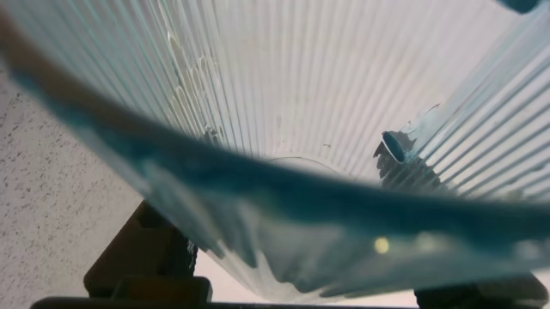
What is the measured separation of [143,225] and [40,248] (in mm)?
259

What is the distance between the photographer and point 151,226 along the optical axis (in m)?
0.08

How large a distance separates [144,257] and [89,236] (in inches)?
13.53

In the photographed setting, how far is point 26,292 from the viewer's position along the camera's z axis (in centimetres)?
26.6

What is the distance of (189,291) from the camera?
0.06m

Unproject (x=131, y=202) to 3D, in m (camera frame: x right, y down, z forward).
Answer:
(-0.220, 0.070, 0.434)

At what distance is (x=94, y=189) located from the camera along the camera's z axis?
0.31 m

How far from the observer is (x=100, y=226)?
14.36 inches

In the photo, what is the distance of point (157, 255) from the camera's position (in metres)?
0.07

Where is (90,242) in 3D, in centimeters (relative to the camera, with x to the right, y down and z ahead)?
(-23.5, 10.9, 35.6)

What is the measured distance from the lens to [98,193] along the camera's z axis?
31.6 cm

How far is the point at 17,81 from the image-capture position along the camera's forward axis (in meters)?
0.16

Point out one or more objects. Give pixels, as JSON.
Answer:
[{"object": "ribbed cup wall", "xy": [284, 112]}]

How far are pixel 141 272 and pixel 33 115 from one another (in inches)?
7.08

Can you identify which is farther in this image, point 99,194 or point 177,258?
point 99,194

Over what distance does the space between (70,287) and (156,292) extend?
15.94 inches
